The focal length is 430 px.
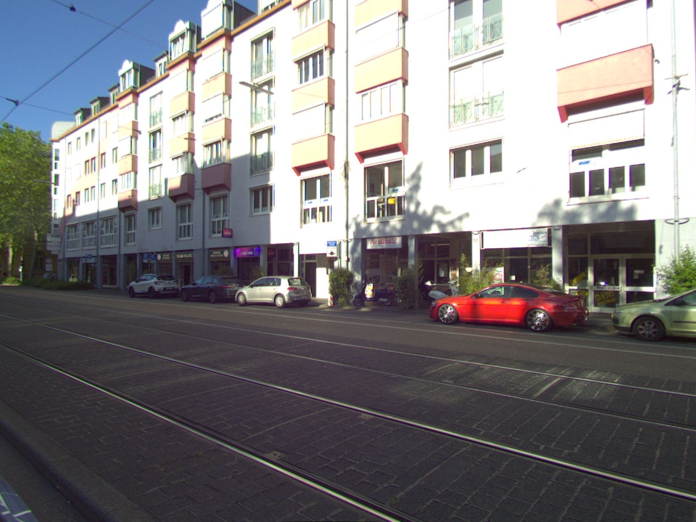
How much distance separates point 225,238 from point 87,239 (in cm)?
2272

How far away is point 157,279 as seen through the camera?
32.3 meters

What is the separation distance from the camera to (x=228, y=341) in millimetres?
11420

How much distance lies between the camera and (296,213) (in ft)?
74.2

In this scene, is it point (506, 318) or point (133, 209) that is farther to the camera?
point (133, 209)

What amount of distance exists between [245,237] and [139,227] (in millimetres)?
13618

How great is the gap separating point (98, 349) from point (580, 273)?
19380mm

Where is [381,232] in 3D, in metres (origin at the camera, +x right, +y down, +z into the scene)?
(1.47, -1.26, 19.39)

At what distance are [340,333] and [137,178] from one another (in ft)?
89.3

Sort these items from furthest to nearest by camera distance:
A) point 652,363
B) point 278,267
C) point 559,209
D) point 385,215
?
1. point 278,267
2. point 385,215
3. point 559,209
4. point 652,363

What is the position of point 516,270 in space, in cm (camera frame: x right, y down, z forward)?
(817, 44, 2138)

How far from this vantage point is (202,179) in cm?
2739

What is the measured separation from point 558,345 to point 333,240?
1129 centimetres

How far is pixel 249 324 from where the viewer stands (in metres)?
17.7

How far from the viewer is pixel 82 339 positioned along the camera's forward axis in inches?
452

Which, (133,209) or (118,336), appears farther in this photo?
(133,209)

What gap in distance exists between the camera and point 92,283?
4766 centimetres

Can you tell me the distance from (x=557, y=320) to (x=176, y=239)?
25.8m

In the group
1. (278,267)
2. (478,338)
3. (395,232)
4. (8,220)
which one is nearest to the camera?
(478,338)

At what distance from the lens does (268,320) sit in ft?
65.0

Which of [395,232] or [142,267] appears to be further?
[142,267]

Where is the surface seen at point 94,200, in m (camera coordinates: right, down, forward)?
(-24.29, -5.64, 40.68)

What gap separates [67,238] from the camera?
44132mm
